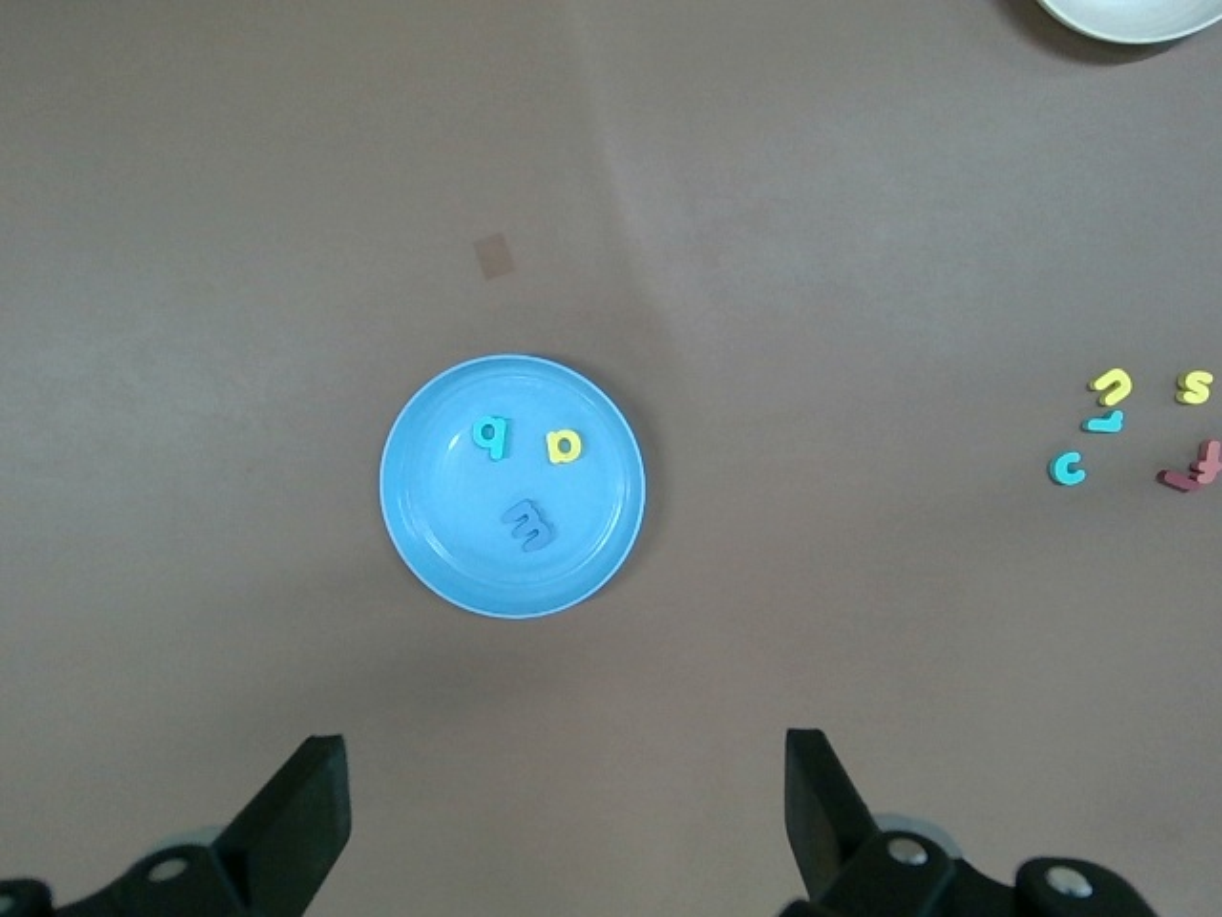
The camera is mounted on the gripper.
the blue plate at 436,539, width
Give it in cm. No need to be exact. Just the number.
20

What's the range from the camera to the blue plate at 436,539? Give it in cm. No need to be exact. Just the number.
57

